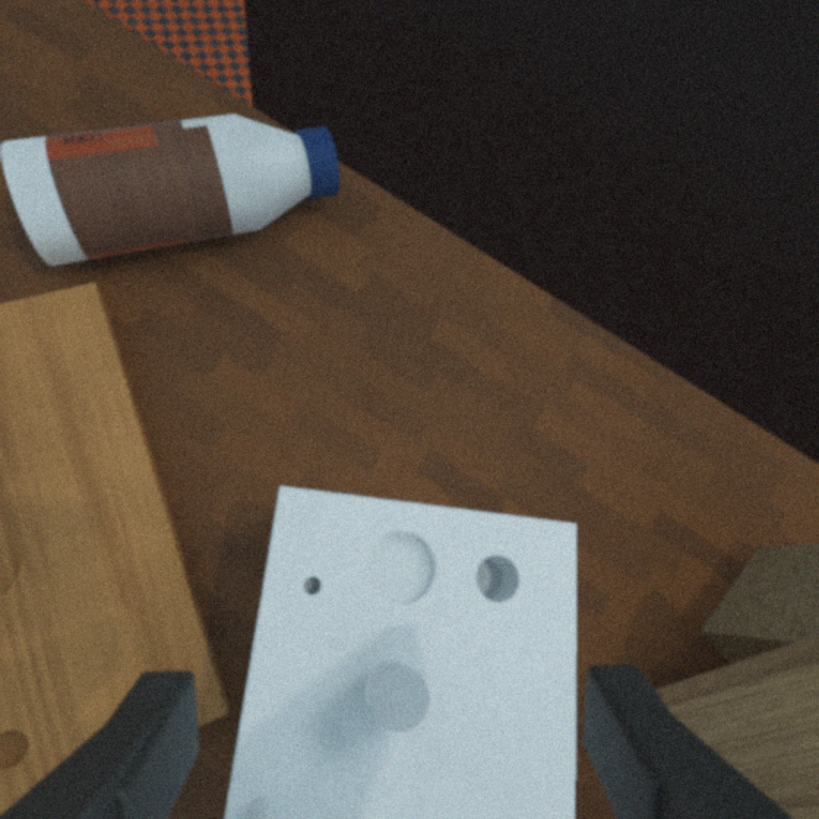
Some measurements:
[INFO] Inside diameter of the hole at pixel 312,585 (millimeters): 5
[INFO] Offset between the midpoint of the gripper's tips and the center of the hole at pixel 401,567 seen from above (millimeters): 30
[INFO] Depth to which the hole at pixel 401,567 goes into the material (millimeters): 4
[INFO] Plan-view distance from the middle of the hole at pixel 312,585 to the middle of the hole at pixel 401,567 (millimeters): 28
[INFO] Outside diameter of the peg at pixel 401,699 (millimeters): 15
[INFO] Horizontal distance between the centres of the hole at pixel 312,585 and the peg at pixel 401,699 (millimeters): 38
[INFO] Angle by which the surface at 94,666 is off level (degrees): 0
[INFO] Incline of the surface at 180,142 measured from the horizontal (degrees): 1
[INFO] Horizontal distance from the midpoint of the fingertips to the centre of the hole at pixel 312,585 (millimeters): 24
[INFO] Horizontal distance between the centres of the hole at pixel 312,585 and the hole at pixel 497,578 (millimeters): 59
